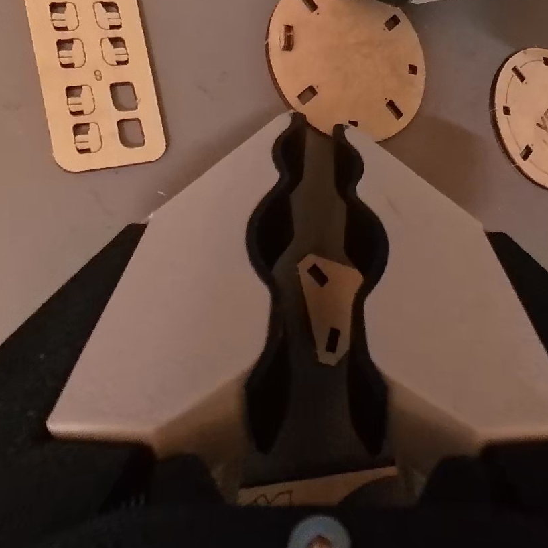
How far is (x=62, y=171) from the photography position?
128 millimetres

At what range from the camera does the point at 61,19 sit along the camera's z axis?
12.4cm

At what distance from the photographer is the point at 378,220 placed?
97 mm

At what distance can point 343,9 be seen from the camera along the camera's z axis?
15.0 cm
